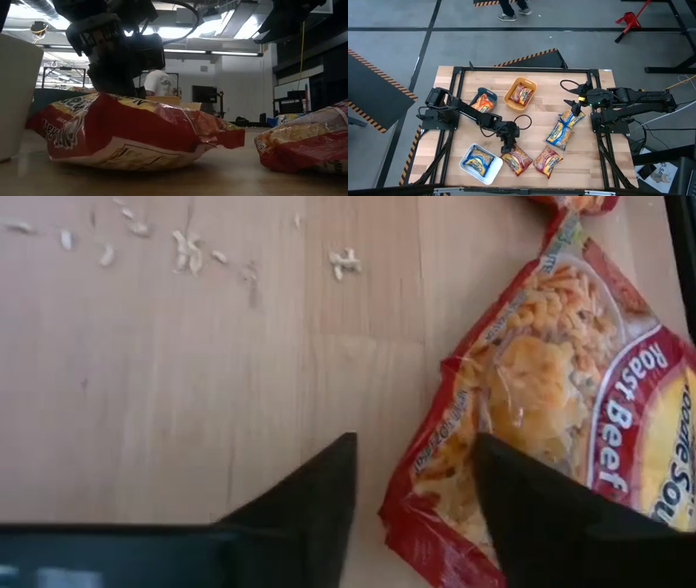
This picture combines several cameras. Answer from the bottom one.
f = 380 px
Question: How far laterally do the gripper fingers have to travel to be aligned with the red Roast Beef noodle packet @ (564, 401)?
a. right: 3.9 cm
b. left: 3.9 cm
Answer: a.

